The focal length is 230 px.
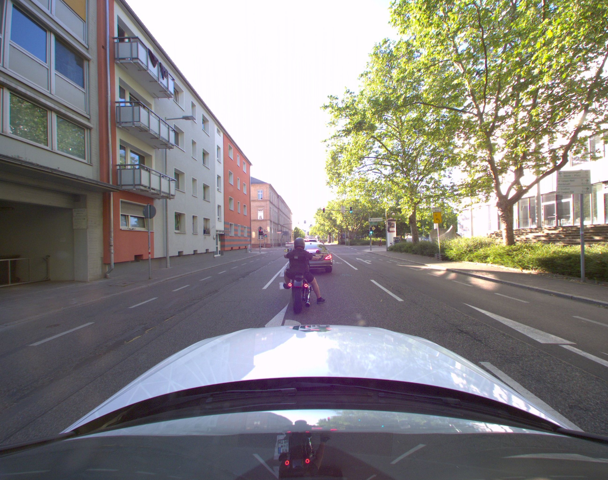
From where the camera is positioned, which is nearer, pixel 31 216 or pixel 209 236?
pixel 31 216

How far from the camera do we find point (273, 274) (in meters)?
10.2

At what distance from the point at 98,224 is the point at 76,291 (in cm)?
323

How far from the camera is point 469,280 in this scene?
8.48m

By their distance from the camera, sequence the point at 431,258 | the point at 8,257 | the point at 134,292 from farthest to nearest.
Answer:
the point at 431,258
the point at 8,257
the point at 134,292

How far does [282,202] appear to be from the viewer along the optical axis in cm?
6821

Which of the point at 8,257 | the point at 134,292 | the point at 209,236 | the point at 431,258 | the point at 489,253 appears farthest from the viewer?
the point at 209,236

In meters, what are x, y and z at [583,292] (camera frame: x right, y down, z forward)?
(7.30, 1.42, 6.03)

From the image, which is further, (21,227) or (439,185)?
(439,185)

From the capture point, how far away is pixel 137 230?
11094 mm

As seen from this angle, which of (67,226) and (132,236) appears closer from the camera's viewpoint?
(67,226)

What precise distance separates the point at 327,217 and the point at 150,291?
64261 mm

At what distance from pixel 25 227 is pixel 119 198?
337cm

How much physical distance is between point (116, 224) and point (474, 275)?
50.8ft

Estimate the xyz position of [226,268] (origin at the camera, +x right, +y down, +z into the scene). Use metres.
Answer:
(-4.80, 1.75, 13.36)

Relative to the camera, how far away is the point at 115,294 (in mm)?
7249

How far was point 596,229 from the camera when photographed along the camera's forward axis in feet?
44.4

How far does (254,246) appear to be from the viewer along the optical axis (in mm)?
48608

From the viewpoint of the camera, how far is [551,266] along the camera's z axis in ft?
27.6

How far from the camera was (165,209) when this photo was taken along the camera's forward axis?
43.5 ft

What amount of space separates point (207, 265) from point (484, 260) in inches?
627

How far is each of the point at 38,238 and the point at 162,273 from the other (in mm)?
4524

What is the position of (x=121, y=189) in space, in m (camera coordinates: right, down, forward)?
(-7.60, -1.96, 9.28)
